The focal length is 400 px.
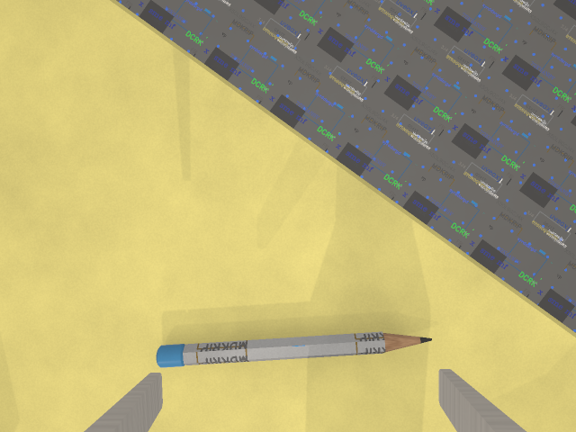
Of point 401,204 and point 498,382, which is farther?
point 401,204

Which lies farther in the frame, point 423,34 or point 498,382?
point 423,34

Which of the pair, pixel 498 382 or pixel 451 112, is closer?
pixel 498 382

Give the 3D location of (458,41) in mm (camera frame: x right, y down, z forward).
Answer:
(376, -384, 882)

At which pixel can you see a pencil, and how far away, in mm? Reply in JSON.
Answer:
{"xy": [283, 348], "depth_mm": 174}

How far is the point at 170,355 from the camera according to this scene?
0.578 feet

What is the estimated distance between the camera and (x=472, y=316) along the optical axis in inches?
7.08

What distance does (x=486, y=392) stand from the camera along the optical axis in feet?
0.592

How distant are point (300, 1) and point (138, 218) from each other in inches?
33.92

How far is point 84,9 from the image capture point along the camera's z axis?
0.604ft

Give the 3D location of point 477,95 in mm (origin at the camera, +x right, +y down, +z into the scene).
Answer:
(418, -265, 883)

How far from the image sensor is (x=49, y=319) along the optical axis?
188 millimetres

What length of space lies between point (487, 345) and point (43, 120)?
0.228 meters

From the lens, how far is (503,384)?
0.590 ft

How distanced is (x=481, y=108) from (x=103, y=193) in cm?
89.4

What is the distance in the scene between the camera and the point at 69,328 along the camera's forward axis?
187 mm

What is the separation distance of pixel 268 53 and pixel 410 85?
325 millimetres

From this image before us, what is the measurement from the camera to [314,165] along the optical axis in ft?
0.595
